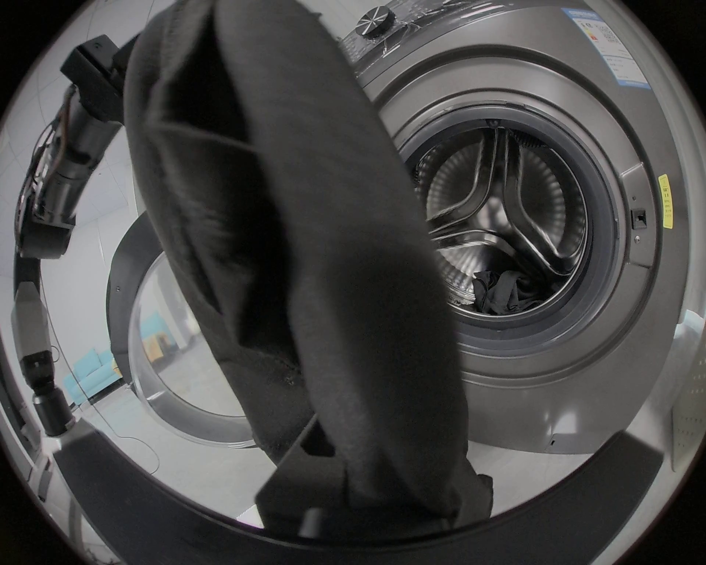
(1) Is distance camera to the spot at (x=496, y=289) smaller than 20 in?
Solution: Yes.
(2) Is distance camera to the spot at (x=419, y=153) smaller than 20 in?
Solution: Yes.
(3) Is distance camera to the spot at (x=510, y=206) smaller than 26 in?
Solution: Yes.
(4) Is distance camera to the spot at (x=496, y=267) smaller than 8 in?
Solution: No.
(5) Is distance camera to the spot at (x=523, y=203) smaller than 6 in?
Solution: No.
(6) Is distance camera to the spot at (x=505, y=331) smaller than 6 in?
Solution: No.
